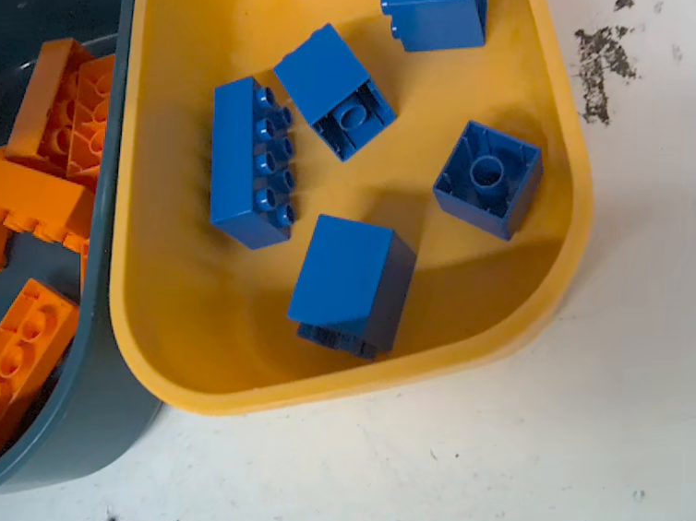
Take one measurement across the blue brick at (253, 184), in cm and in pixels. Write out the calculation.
True size ~ 7.0 cm
Edges: (253, 78), (253, 248)
Apparent size = 248 - 78 = 170 px
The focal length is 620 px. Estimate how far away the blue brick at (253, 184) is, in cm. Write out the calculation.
Distance from the camera = focal length * true size / apparent size = 620 * 7.0 / 170 = 25.5 cm
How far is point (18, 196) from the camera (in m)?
0.281
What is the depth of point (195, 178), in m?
0.263
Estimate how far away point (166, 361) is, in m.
0.204
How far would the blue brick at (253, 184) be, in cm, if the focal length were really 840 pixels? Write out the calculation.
Distance from the camera = focal length * true size / apparent size = 840 * 7.0 / 170 = 34.6 cm
